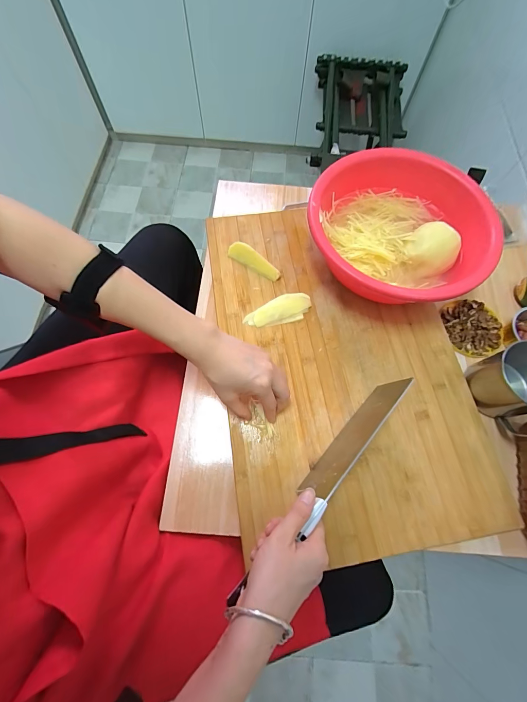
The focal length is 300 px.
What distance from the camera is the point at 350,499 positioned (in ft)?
1.240

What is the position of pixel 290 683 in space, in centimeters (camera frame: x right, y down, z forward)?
(6.3, 79.4, 71.8)

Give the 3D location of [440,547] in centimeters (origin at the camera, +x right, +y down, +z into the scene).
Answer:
(22.0, 24.4, 37.4)

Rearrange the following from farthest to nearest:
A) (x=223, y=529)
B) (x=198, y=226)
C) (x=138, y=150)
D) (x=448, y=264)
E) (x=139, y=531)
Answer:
(x=138, y=150)
(x=198, y=226)
(x=448, y=264)
(x=223, y=529)
(x=139, y=531)

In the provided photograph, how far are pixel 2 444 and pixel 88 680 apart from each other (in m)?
0.232

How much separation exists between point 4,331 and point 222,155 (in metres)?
1.195

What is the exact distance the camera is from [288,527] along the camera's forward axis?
27.5 centimetres

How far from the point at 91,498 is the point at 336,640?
0.779m

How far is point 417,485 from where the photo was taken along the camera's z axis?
0.390 metres

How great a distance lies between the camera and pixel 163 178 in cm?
133.8

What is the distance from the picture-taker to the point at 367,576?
44.4cm

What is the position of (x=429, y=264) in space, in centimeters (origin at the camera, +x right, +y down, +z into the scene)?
(25.0, -13.0, 45.3)

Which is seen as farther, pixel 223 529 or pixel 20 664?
pixel 223 529

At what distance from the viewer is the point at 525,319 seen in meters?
0.484

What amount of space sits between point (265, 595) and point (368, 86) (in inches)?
58.96

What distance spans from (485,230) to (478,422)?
0.276 meters

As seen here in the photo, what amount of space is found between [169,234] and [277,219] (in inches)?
7.62

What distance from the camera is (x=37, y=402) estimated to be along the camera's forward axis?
36.9cm

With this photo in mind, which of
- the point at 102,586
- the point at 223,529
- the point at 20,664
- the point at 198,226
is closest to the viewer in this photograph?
the point at 20,664

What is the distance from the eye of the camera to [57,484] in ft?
0.981

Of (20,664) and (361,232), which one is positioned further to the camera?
(361,232)

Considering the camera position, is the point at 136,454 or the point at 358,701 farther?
the point at 358,701

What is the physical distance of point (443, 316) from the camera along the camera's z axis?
48.6 cm
